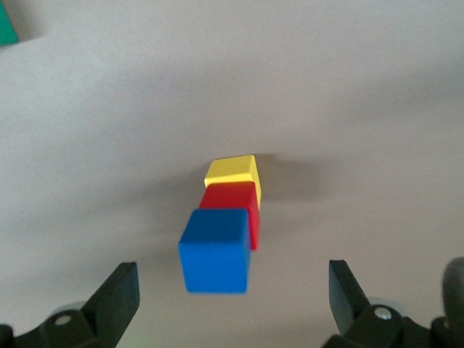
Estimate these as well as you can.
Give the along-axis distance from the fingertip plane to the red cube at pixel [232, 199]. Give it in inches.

~5.4 inches.

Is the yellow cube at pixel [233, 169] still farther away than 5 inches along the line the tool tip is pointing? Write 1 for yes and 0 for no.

1

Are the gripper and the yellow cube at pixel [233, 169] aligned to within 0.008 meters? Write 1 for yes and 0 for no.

0

